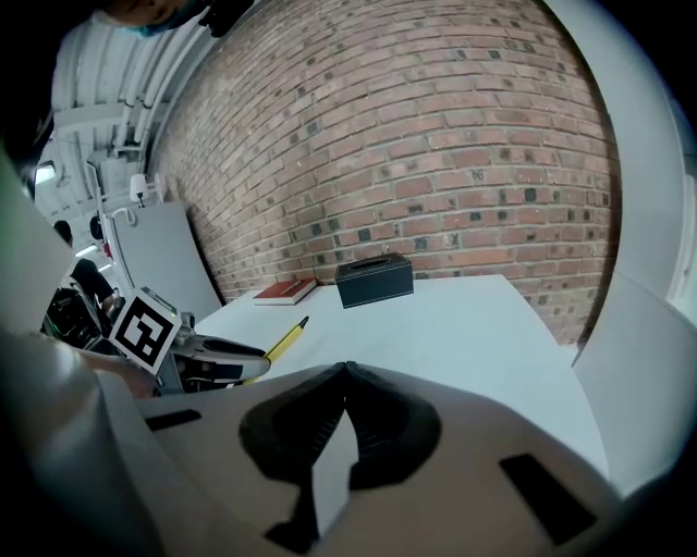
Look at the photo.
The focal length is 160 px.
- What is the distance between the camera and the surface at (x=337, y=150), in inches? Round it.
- Maybe 17 in.
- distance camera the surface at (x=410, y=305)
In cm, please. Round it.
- Looks like 39 cm.
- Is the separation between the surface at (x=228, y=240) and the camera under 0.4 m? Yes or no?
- No.
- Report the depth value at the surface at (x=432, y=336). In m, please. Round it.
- About 0.28 m.
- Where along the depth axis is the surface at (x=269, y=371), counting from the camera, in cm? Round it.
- About 30 cm from the camera.
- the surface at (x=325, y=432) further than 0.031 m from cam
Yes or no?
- Yes.
